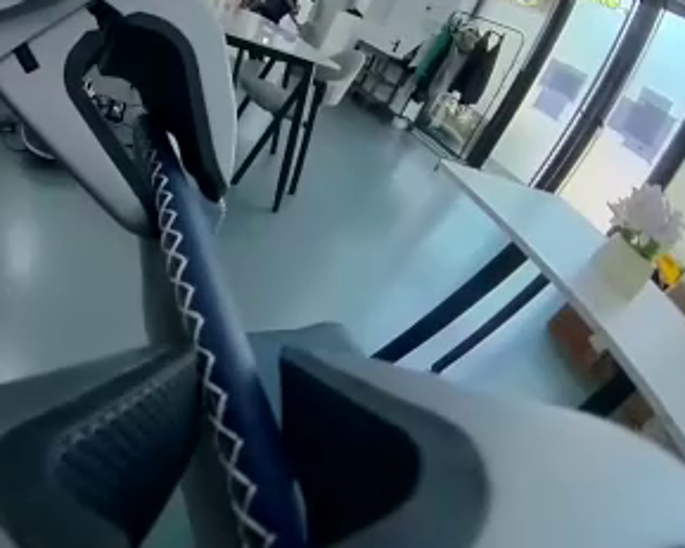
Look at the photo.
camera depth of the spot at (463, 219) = 288.1 cm
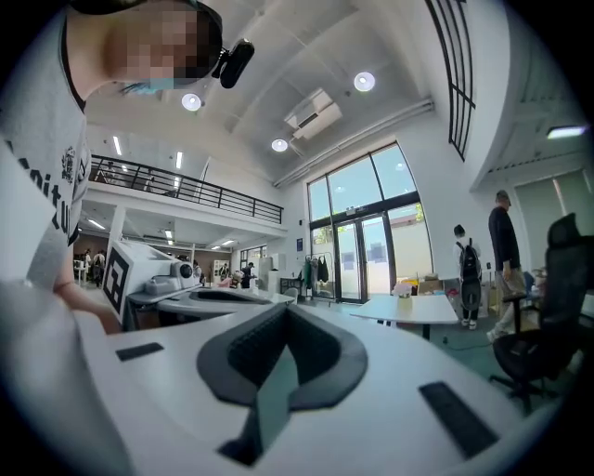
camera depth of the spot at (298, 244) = 502.3 cm
